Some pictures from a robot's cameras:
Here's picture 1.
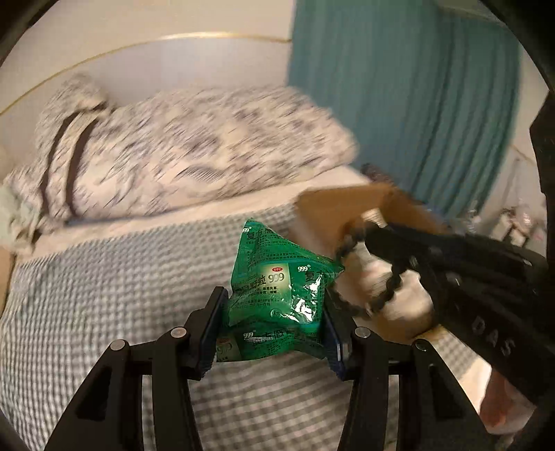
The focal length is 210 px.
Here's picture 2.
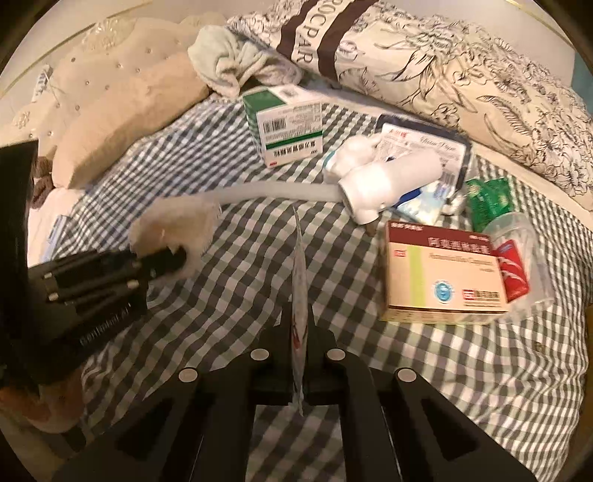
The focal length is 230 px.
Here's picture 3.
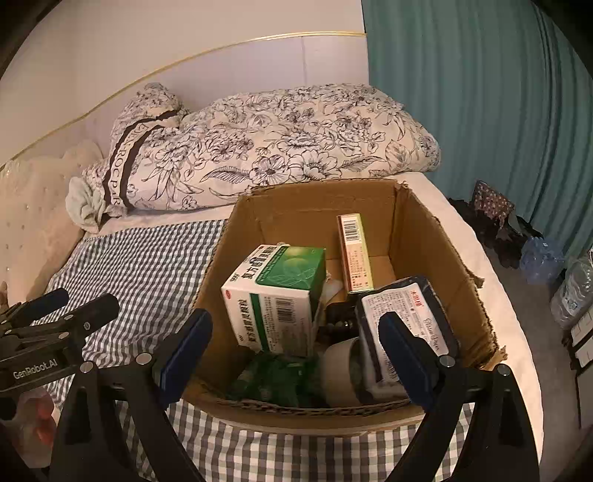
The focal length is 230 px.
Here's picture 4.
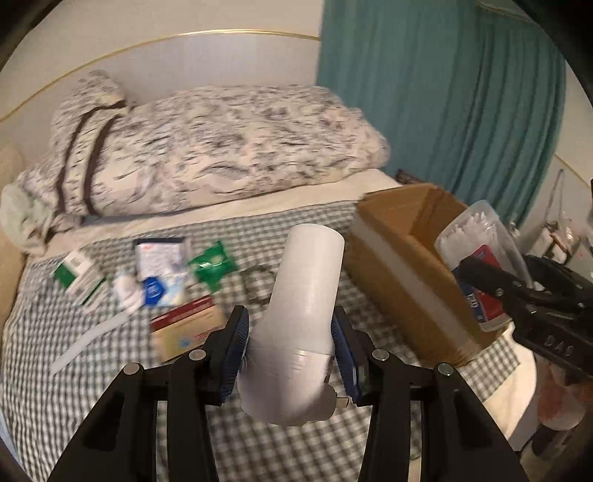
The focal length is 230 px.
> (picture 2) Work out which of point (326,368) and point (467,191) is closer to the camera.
point (326,368)
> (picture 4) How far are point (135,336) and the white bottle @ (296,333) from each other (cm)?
around 32.4 cm
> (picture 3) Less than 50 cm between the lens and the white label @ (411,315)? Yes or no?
yes
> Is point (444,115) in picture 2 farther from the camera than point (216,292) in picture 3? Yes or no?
yes
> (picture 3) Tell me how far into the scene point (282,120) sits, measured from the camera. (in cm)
around 65.6 cm
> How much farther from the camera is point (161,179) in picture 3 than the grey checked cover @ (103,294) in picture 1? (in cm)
22.6 cm
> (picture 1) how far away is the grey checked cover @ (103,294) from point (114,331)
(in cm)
around 9.0 cm
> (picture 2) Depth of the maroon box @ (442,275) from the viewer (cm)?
around 13.6 cm
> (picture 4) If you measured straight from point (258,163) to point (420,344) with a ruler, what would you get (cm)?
around 51.4 cm
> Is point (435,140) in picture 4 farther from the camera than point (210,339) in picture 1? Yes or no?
yes
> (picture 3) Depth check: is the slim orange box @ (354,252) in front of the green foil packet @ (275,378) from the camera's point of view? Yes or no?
no
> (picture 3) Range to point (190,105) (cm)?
around 103.3 cm
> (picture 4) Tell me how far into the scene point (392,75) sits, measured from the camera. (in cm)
around 105.1 cm
